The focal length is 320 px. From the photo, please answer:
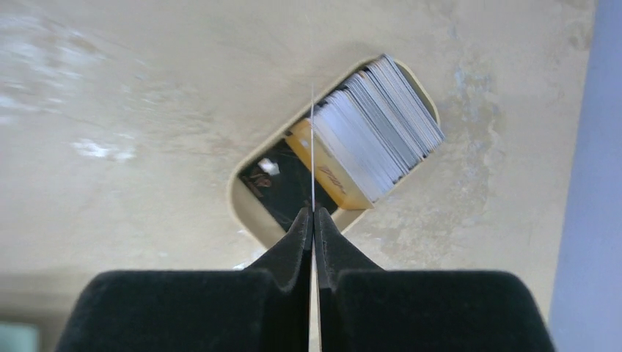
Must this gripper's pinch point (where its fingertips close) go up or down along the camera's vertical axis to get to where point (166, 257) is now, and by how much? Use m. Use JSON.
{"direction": "down", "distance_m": 0.054}

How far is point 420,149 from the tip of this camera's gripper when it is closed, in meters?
0.15

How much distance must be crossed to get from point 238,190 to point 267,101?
0.278 feet

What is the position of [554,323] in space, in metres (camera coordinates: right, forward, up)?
(0.289, 0.383, -0.172)

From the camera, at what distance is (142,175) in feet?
0.91

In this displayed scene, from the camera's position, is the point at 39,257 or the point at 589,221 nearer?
the point at 39,257

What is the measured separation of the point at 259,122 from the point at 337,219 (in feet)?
0.37

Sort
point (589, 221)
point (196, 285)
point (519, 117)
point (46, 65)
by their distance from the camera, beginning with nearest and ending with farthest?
point (196, 285), point (46, 65), point (519, 117), point (589, 221)

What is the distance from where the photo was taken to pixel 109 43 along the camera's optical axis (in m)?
0.26

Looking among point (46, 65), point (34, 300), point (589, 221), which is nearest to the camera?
point (46, 65)

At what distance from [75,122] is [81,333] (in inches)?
11.75

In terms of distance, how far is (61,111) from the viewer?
0.26 m

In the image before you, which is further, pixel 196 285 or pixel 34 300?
pixel 34 300

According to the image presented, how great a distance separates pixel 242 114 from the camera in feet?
0.94

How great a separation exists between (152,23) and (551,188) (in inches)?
17.21

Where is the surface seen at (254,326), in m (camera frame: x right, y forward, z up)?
(-0.006, 0.031, -0.014)

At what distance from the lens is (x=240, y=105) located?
0.28 m

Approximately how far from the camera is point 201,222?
0.953ft

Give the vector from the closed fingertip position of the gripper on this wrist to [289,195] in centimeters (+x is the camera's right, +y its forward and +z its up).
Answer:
(-2.4, 15.1, 0.2)

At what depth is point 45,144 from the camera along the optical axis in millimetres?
259

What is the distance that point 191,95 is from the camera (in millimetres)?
276

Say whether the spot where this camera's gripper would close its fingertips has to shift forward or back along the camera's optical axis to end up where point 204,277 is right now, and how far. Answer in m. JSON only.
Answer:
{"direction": "back", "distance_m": 0.116}

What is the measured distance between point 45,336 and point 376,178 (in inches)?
12.59

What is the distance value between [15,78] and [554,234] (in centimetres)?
54.7

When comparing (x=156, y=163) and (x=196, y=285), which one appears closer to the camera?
(x=196, y=285)

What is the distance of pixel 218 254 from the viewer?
0.30m

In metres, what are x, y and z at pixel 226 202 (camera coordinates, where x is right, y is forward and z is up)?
(-0.083, 0.292, -0.019)
